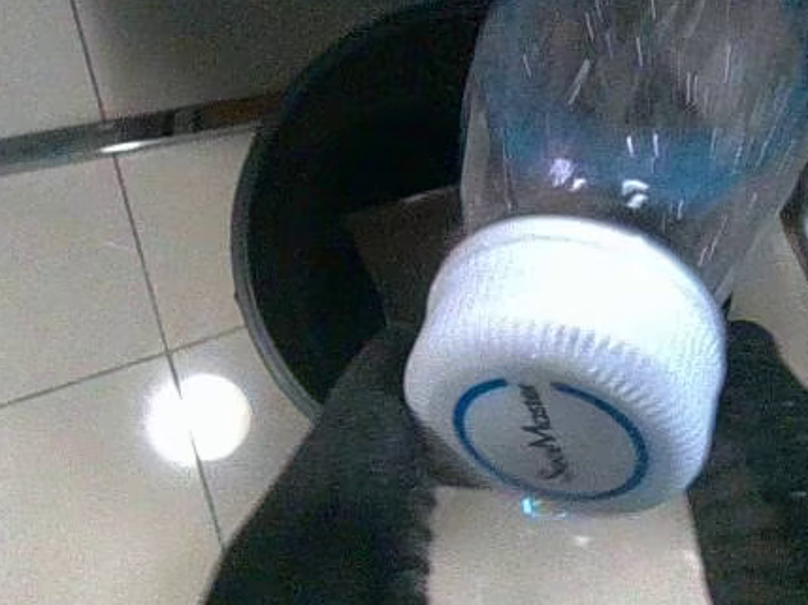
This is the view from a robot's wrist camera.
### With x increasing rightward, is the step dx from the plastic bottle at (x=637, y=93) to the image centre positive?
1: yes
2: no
2

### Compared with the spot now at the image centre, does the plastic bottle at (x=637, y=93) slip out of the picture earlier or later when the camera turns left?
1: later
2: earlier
2

